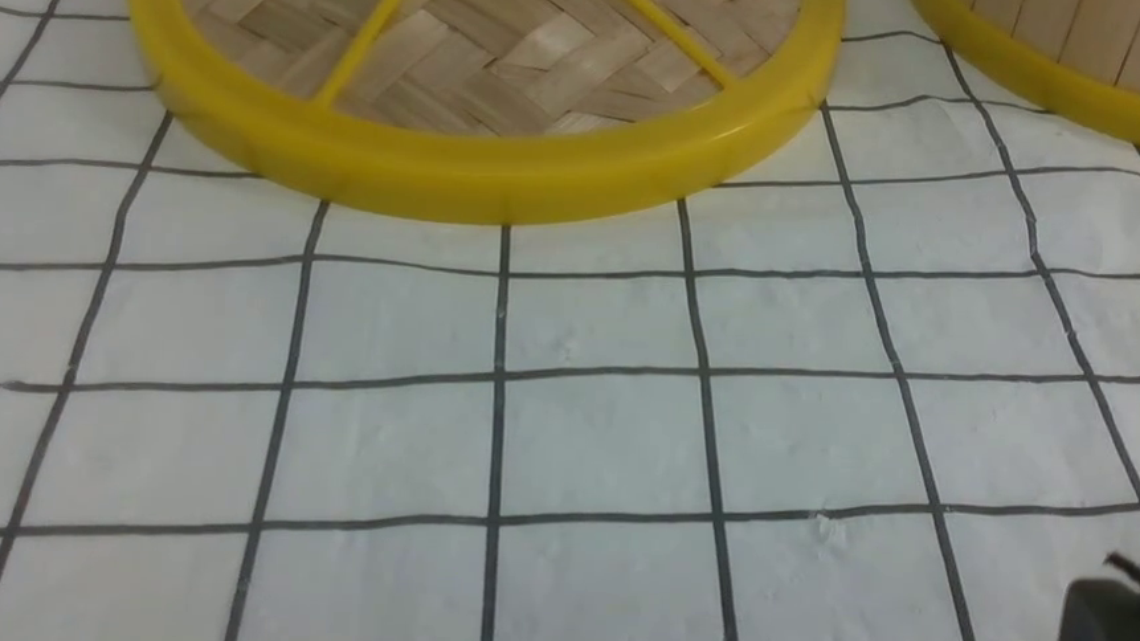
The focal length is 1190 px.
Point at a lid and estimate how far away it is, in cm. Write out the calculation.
Location: (485, 47)
Edge pixels: (142, 49), (837, 49)
Size in the image = 837 − 142 = 695 px
Physical size ≈ 19.9 cm
Distance from the camera = focal length × physical size / size in the image = 1190 × 19.9 / 695 = 34.1 cm
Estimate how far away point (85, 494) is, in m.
0.245
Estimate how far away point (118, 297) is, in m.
0.285
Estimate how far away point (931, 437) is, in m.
0.275
